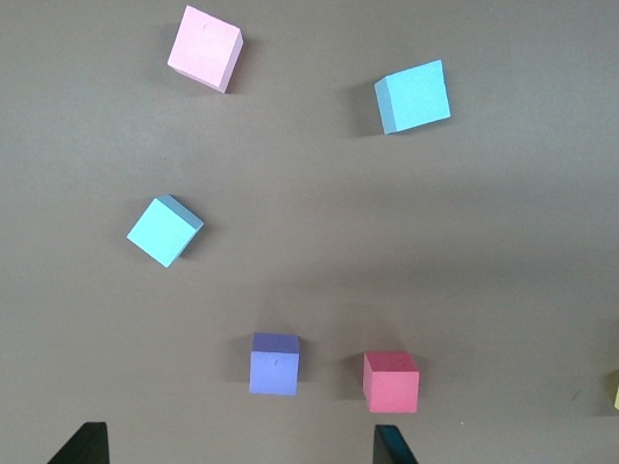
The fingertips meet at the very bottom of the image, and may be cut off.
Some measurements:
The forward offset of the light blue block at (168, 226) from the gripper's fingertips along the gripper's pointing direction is 0.374 metres.
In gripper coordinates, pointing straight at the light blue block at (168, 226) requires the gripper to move up.
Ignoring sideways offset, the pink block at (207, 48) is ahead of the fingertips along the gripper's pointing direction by 0.339 metres.
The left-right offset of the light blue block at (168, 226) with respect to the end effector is 0.108 metres left.
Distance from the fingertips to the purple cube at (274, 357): 0.409 metres.
